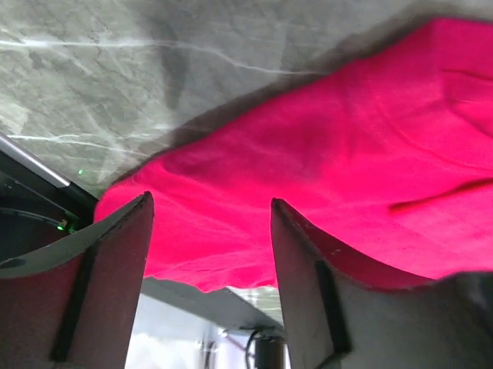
what's the forward distance to the cloth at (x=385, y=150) from the fingertips along the approach axis
=> Approx. 0.6 inches.
In the photo, does the cloth appear to the left of the hand? (yes/no)
=> no
